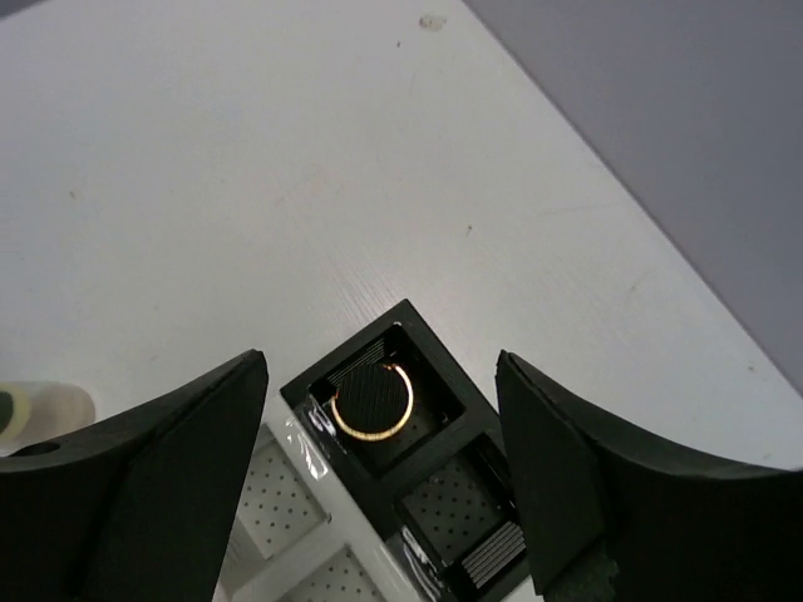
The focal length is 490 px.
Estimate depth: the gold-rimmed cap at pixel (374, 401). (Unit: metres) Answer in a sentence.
The camera sees the gold-rimmed cap at pixel (374, 401) at a depth of 0.261 metres.
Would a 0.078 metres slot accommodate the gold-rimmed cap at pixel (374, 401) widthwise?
yes
